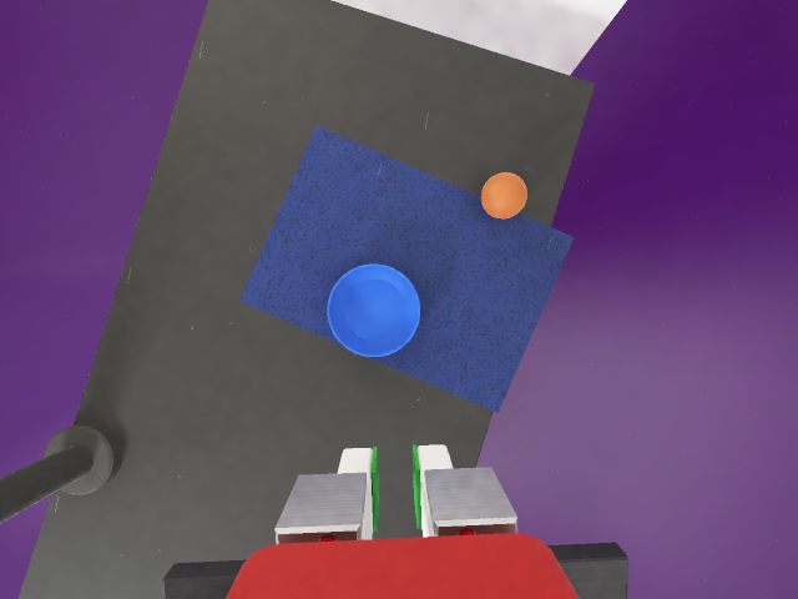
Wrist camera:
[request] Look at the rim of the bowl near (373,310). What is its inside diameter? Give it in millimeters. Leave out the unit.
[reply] 112
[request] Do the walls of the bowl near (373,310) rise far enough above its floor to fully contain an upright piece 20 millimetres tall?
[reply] yes
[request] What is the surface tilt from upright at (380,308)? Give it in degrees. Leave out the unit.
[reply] 90
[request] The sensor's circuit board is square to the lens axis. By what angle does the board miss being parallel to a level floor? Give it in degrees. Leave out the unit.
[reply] 0
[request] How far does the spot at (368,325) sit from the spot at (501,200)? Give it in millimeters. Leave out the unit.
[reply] 228
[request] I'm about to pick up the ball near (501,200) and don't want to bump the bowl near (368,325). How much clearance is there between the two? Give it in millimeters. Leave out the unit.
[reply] 133
